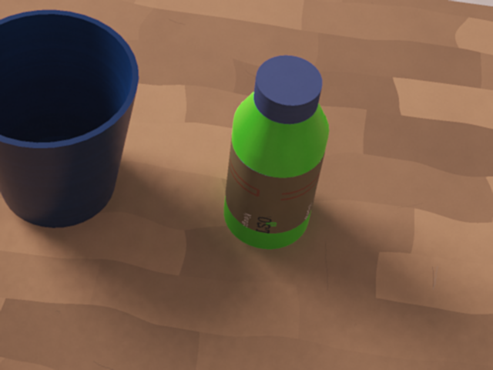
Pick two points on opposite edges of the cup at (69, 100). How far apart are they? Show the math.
Real size ≈ 10.8 cm
Opposite edges: (69, 11), (69, 226)
Size in pixels = 226 - 11 = 215 px
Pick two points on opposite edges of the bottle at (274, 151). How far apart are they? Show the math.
Real size ≈ 4.4 cm
Opposite edges: (231, 146), (322, 157)
Size in pixels = √((322 - 231)² + (157 - 146)²) = 92 px
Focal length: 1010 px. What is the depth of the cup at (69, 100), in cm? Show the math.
Depth = focal length × real size / size in pixels = 1010 × 10.8 / 215 = 50.7 cm
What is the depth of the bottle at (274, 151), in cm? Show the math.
Depth = focal length × real size / size in pixels = 1010 × 4.4 / 92 = 48.3 cm
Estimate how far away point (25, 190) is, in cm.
48.3
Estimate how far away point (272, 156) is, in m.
0.461
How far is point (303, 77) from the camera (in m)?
0.451
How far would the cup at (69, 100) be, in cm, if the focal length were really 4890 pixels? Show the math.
Depth = focal length × real size / size in pixels = 4890 × 10.8 / 215 = 245.6 cm
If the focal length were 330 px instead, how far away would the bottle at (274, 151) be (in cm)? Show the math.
Depth = focal length × real size / size in pixels = 330 × 4.4 / 92 = 15.8 cm
